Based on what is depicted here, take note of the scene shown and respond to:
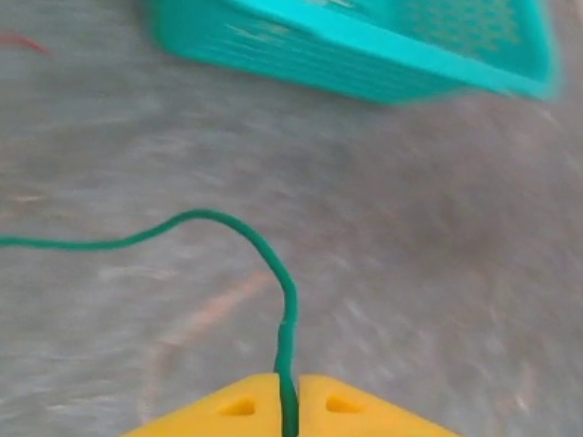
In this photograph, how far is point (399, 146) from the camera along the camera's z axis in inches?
16.45

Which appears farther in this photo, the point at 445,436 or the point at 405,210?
the point at 405,210

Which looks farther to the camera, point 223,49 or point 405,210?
point 405,210

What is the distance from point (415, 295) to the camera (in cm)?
38.8

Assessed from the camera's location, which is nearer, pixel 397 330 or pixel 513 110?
pixel 397 330

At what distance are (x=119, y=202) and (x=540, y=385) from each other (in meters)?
0.339

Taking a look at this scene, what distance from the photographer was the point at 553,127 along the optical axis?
0.566 metres

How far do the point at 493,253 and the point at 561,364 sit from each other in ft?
0.349

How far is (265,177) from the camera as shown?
33.8 cm

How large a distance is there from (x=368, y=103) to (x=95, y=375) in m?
0.256

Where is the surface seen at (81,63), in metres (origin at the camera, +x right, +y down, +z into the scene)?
(-0.106, -0.078, 0.287)

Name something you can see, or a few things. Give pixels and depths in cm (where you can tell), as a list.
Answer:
- worktop [437, 280]: 40.5 cm
- green cable [289, 339]

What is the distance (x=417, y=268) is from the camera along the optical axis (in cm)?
39.6

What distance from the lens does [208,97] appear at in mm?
329

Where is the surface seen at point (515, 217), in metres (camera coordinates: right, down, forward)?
(0.184, -0.001, 0.482)

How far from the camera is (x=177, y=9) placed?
10.80 inches

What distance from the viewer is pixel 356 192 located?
0.379 meters

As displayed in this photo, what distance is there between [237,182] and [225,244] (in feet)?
0.123
